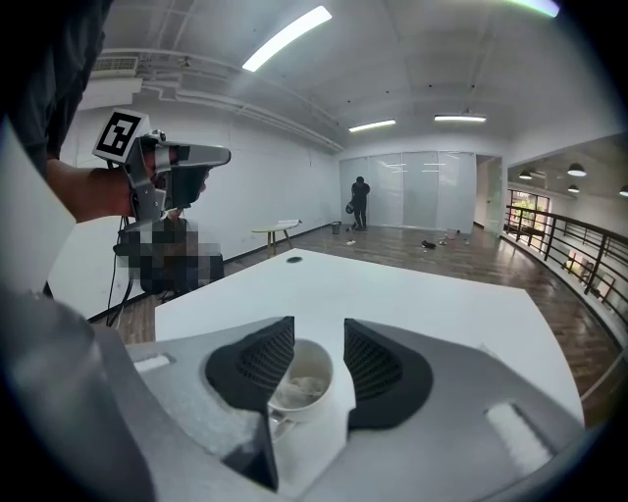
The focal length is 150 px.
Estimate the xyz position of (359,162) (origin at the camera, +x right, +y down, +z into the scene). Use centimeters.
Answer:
(127.8, -276.0, 417.2)

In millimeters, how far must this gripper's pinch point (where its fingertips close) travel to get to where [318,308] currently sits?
203

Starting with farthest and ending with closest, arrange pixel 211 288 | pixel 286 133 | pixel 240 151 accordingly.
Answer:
pixel 286 133 > pixel 240 151 > pixel 211 288

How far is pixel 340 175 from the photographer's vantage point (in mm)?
4695

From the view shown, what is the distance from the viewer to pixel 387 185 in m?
3.96

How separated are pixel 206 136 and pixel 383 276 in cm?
304.8

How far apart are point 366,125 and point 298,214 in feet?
8.94

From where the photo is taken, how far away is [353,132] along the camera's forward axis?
3.88m

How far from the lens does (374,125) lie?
2.73m

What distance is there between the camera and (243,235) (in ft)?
8.55

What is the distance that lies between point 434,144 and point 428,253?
10.338 ft

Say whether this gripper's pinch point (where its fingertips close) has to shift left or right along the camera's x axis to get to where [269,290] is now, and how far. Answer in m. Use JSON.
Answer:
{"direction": "left", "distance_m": 0.122}

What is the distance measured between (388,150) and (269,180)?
3.42 m

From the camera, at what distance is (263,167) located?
2677mm

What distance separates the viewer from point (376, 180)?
4090 millimetres

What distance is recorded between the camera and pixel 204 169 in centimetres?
17.2

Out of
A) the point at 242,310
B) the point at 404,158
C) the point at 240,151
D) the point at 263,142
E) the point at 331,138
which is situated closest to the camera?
the point at 242,310

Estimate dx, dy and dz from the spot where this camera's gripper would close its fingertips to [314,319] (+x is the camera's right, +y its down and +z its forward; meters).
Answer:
(-0.001, 0.080, 0.164)

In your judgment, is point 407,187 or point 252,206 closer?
point 252,206

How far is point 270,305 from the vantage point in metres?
0.31

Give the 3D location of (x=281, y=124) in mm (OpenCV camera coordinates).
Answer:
(-730, -2447, 2320)

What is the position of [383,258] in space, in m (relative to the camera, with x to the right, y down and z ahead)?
(1.010, 0.129, 2.220)

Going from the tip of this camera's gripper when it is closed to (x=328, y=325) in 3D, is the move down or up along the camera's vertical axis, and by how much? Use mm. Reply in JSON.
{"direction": "down", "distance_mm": 84}

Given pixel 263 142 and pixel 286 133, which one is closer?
pixel 263 142

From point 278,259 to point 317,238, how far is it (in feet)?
9.90

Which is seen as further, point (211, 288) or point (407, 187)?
point (407, 187)

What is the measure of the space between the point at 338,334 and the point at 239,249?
109.56 inches
